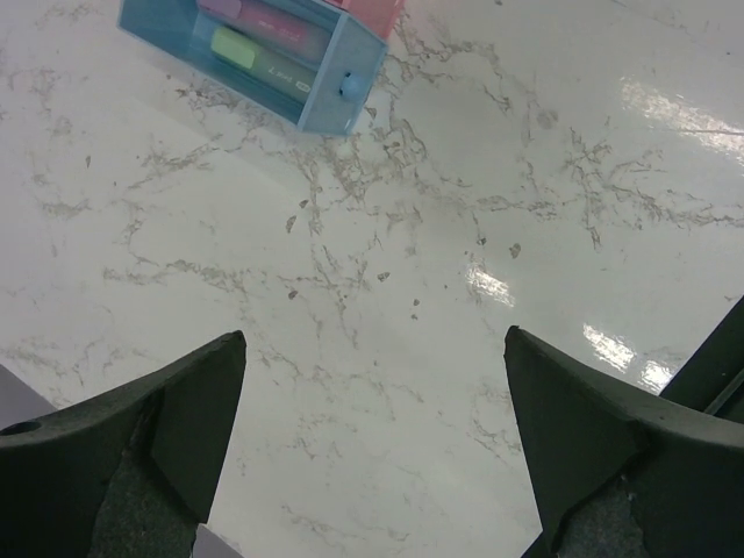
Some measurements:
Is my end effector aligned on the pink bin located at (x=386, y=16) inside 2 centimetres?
yes
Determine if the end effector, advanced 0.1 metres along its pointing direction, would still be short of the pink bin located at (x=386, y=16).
yes
